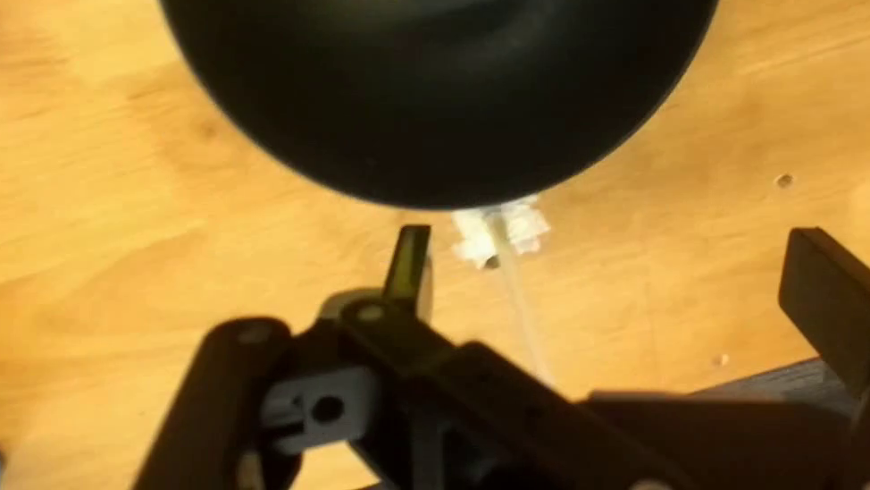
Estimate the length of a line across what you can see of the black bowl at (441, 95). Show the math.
True size ≈ 16.2 cm
Edges: (171, 27), (706, 27)
Apparent size = 706 - 171 = 535 px
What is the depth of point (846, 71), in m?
0.32
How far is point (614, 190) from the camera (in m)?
0.33
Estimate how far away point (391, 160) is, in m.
0.24
